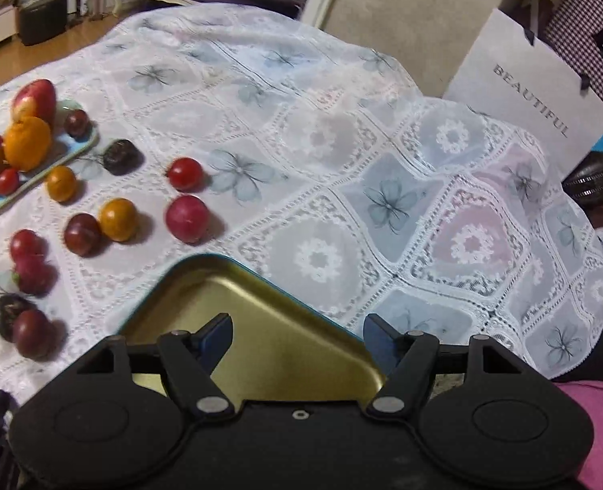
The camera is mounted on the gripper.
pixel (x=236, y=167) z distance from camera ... 30.8 cm.
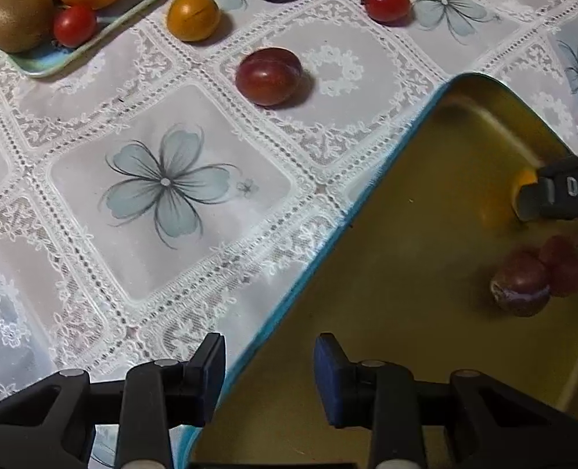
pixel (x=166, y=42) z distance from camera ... 28.1 cm.
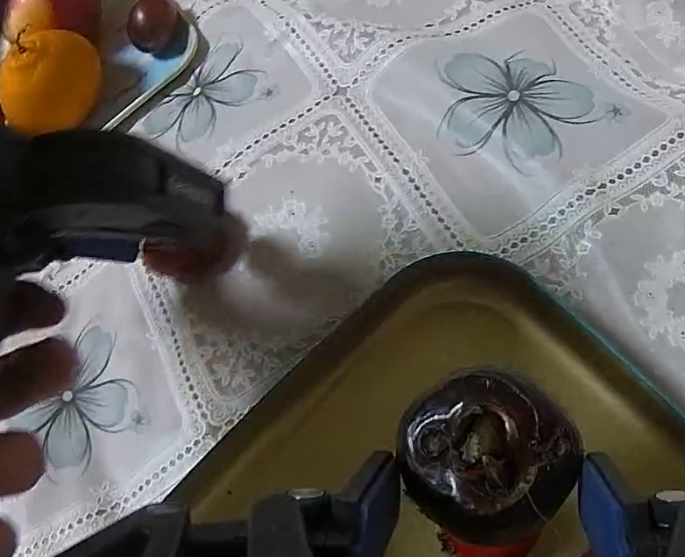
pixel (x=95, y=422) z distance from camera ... 29.8 cm.
